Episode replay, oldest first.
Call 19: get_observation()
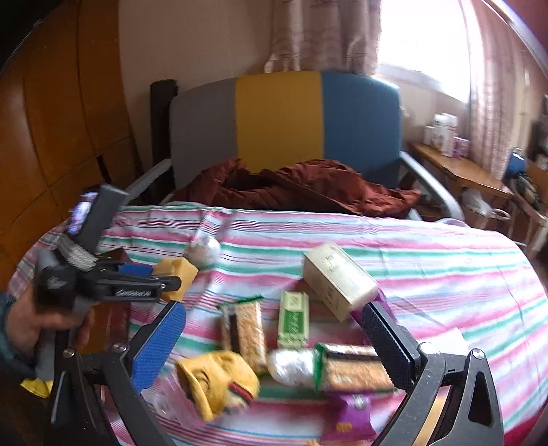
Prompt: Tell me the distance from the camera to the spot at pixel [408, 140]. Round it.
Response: The spot at pixel [408, 140] sits about 96 centimeters away.

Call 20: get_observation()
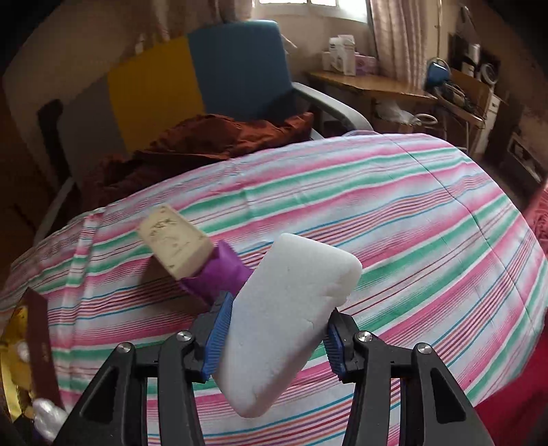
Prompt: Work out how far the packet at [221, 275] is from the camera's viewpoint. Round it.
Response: Approximately 19 centimeters.

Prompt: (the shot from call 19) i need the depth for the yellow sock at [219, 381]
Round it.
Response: It's about 14 centimeters away.

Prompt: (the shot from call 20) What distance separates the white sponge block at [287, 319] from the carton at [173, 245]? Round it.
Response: 14 centimeters

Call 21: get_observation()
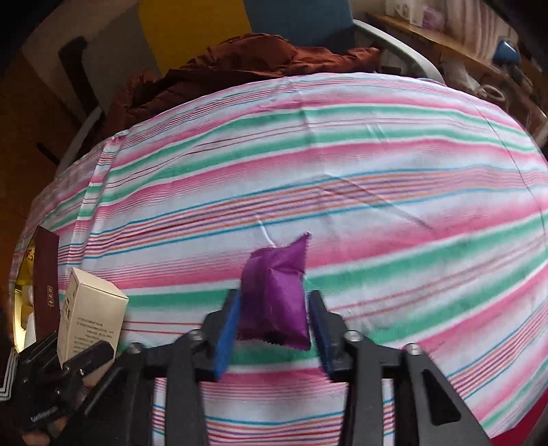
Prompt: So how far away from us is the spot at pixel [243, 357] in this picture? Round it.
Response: Looks like 13 centimeters.

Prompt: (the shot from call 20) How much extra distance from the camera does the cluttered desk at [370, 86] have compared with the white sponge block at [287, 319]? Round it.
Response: 52 centimeters farther.

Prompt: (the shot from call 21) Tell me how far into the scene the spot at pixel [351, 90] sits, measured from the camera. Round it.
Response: The depth is 21 centimeters.

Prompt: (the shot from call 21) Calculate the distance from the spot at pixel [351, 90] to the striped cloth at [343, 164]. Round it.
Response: Roughly 14 centimeters.

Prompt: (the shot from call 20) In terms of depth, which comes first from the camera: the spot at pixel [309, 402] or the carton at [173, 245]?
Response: That's the spot at pixel [309, 402].

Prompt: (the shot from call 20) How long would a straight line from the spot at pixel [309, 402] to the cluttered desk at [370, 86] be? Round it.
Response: That's roughly 98 centimeters.

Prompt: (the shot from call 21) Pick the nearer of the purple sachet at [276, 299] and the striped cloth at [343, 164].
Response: The purple sachet is in front.

